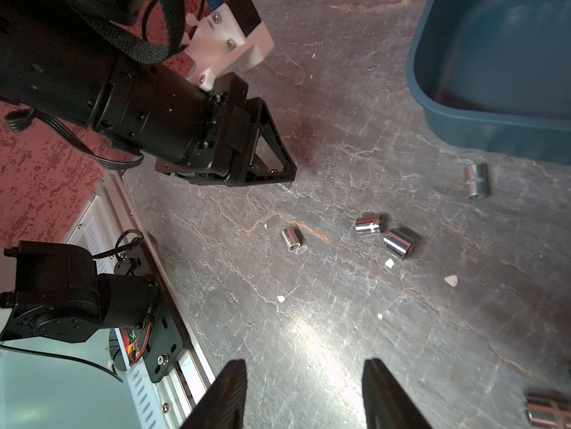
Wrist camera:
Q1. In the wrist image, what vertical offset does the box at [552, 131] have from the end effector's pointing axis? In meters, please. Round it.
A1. Approximately 0.07 metres up.

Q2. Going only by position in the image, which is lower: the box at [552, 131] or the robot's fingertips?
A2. In the image, the robot's fingertips appear lower than the box at [552, 131].

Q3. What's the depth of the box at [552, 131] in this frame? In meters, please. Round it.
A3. It's about 0.15 metres away.

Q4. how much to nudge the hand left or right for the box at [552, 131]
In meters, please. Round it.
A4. Best guess: 0.14 metres right.

